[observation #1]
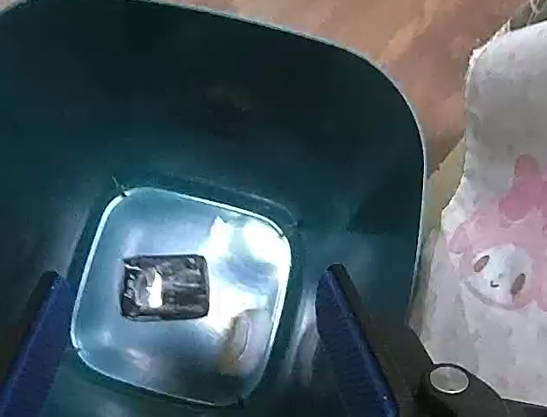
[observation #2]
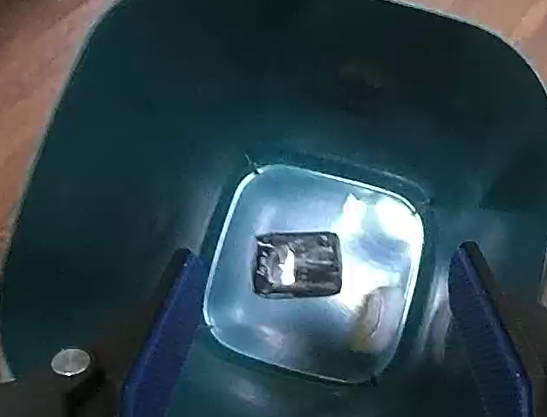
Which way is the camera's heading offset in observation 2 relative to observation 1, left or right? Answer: left
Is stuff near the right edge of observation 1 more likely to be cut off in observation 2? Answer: yes
